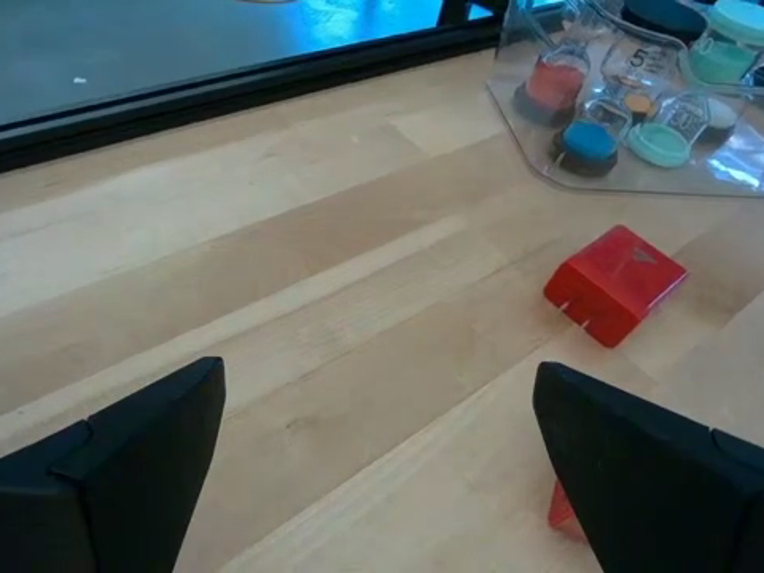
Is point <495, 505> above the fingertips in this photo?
no
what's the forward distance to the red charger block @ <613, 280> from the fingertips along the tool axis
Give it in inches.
5.8 in
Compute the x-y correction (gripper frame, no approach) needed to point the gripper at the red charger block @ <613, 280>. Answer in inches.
5.2 in right, 1.1 in down
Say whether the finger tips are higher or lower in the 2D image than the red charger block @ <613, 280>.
lower
